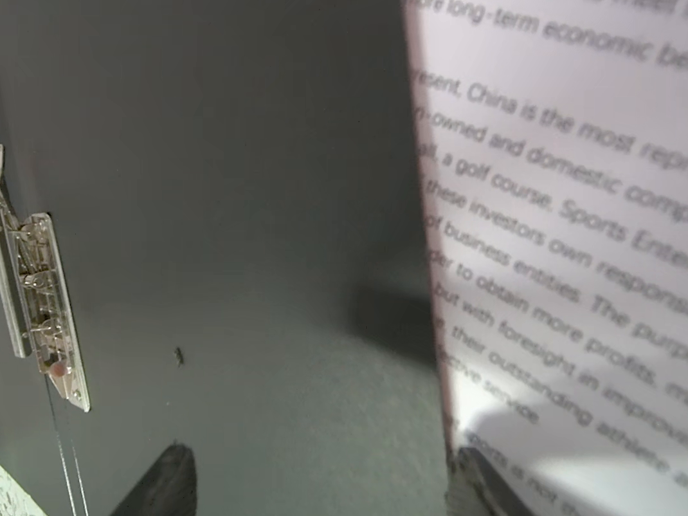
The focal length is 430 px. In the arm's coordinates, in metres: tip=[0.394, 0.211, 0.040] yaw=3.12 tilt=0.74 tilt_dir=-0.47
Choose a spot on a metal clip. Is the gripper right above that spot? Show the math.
Metal clip: pixel (28, 269)
Spot straight below the gripper: (371, 423)
Error right in the picture: about -0.200 m
Error up in the picture: about 0.007 m
Picture right, in the arm's axes = (cos(yaw), sin(yaw)) = (cos(3.12), sin(3.12)) = (-1.000, 0.022)
Picture up, in the arm's axes = (-sin(yaw), cos(yaw)) = (-0.022, -1.000)
Move = error right * picture right + error up * picture up = -0.200 * (-1.000, 0.022) + 0.007 * (-0.022, -1.000) = (0.200, -0.011) m
Target = tip + move = (0.394, 0.211) + (0.200, -0.011) = (0.594, 0.200) m
Distance to move = sqrt(0.200^2 + (-0.011)^2) = 0.200 m
Lined up (within 0.02 m)? 0.200 >= 0.02, so no
